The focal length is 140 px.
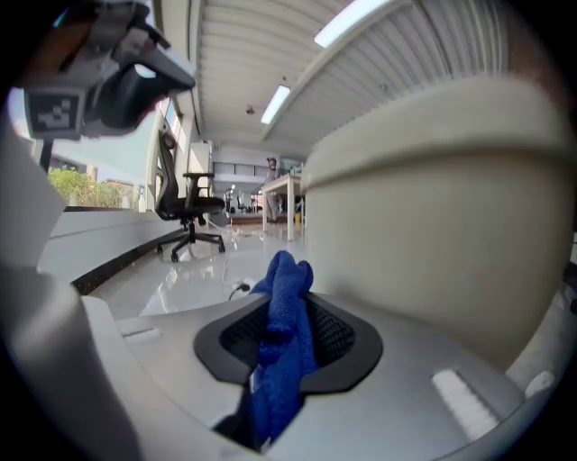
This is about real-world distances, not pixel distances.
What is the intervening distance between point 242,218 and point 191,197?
2.922 meters

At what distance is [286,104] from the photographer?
2.334 m

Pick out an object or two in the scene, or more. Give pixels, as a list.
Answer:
- blue cloth [283, 335]

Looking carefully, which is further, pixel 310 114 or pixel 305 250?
pixel 310 114

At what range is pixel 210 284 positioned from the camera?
0.571 meters

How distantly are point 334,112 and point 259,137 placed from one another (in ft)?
7.817

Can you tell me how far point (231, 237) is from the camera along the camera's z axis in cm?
171.9

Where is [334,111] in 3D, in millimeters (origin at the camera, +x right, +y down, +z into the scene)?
(1030, -2813, 2643)

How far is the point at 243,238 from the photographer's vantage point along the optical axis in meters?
1.691

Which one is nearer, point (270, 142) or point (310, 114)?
point (310, 114)

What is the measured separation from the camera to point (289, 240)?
1529 millimetres

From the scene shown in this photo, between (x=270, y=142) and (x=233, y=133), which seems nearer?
(x=233, y=133)

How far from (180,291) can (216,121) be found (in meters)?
4.156

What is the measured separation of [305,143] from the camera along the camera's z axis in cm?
444.9

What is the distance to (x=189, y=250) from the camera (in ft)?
3.466

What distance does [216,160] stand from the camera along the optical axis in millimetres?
4508

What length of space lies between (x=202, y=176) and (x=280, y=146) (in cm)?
416.6

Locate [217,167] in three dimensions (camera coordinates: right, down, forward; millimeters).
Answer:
(-2804, -2276, 4572)
